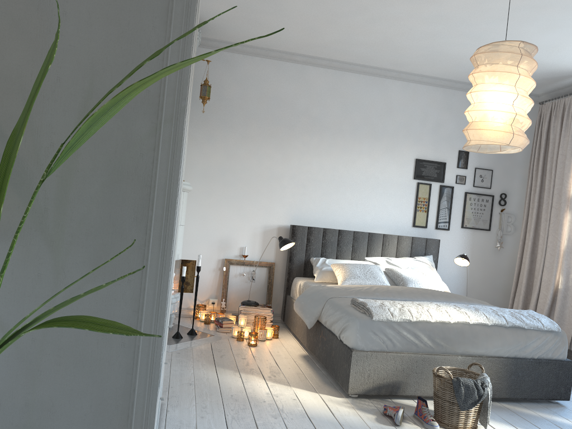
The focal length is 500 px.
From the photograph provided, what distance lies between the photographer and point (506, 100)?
249cm

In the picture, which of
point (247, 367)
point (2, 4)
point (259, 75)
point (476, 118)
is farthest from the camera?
point (259, 75)

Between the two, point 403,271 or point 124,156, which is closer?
point 124,156

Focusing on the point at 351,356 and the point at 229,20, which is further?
the point at 229,20

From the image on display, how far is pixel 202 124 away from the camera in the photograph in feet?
16.6

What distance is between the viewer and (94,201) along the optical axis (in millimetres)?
1344

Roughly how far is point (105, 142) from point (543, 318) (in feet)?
10.9

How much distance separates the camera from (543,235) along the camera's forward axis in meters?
5.22

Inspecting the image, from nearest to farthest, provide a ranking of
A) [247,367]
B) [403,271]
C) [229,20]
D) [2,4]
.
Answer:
[2,4] → [247,367] → [229,20] → [403,271]

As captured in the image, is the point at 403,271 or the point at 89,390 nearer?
the point at 89,390

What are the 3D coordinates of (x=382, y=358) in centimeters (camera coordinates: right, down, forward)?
(62, 87, 318)

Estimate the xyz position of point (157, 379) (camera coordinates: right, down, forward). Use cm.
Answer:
(-36, 44, 139)

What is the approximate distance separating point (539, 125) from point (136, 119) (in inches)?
209

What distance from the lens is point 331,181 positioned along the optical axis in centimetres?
535

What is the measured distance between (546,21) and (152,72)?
11.8 feet

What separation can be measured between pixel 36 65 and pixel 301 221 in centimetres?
410

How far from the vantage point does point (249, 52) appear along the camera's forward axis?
5082mm

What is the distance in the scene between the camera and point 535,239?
210 inches

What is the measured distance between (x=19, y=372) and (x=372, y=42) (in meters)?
4.18

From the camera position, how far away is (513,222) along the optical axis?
5.79 meters

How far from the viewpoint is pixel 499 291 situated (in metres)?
5.80

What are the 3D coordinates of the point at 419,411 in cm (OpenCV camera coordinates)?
(79, 111, 293)

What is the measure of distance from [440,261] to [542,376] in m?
2.31
